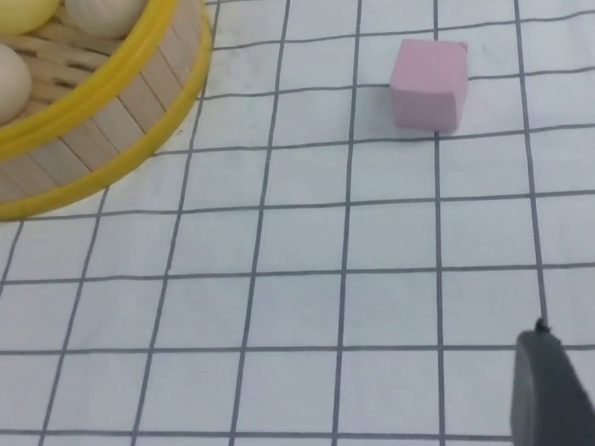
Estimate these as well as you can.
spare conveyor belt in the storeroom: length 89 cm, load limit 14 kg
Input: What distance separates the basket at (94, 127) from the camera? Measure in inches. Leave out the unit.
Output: 15.0
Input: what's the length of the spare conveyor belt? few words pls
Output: 89 cm
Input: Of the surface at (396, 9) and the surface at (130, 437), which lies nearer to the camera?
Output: surface at (130, 437)
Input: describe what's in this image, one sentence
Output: A white surface with a dark grid holds a pink block, a round yellow-rimmed basket with pale round items sits at the upper left, and a dark gripper tip shows at the lower right.
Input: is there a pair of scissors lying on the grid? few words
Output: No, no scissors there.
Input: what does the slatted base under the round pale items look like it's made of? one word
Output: Bamboo
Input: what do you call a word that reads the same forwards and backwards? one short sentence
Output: It's called a palindrome.
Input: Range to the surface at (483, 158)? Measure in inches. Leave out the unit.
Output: 14.0
